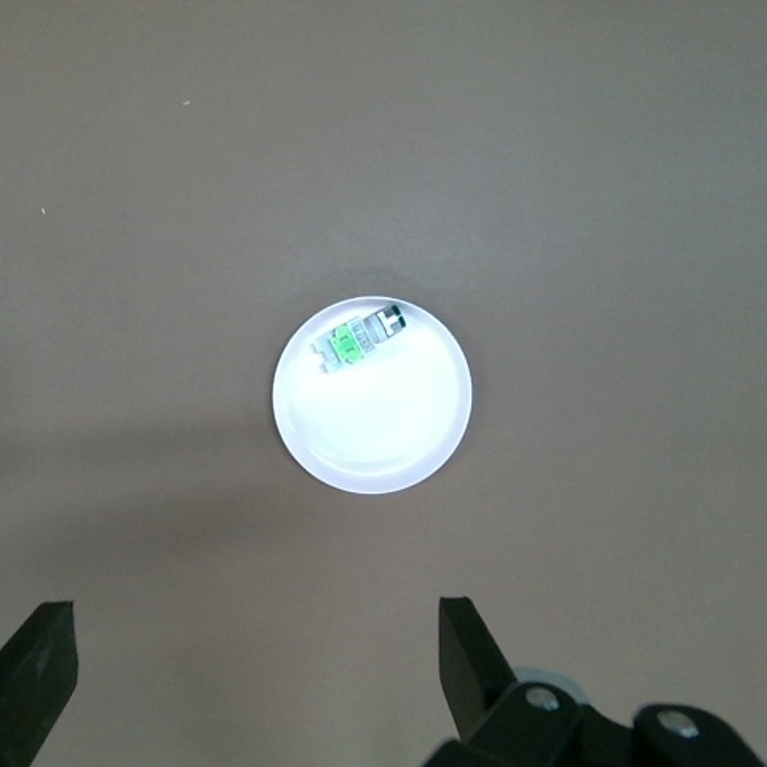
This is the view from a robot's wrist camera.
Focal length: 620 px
Compute the depth of the component in camera coordinates. Use inches. Roughly is fine. Answer in a sentence.

The camera sees the component at a depth of 22 inches.

how wide would u say the plate is
Use inches. Roughly is fine. Answer in a sentence.

In reality, the plate is 7 inches wide.

How far does the plate lie from the point of view of this shot (inches)? Roughly is fine. Answer in a sentence.

The camera sees the plate at a depth of 23 inches.

